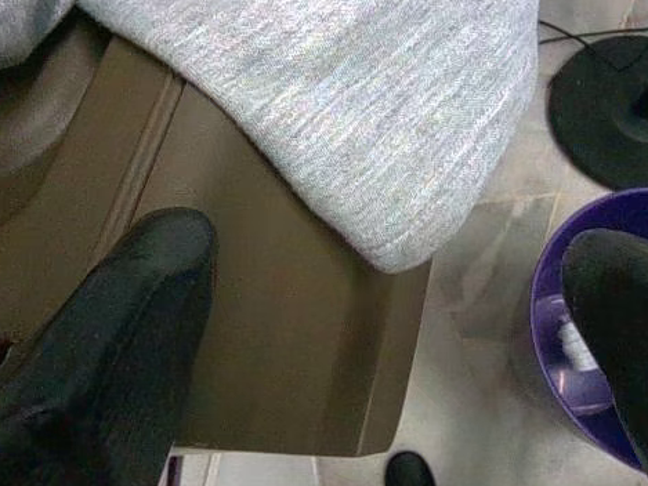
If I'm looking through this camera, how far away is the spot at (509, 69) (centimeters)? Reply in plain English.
16.3 cm from the camera.

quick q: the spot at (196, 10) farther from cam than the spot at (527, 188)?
No

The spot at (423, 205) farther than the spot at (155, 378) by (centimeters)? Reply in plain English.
My estimate is 7.6 cm.

